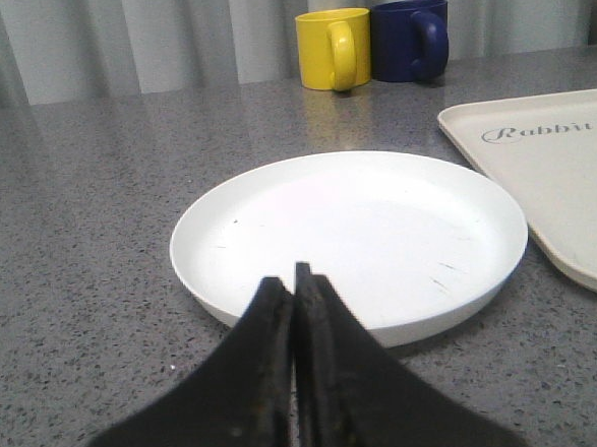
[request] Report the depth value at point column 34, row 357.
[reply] ~229 mm
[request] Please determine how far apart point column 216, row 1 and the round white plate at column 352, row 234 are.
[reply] ~484 mm
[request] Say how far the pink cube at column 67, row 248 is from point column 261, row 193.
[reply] I don't see the pink cube anywhere in the frame.
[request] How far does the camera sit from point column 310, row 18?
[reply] ~609 mm
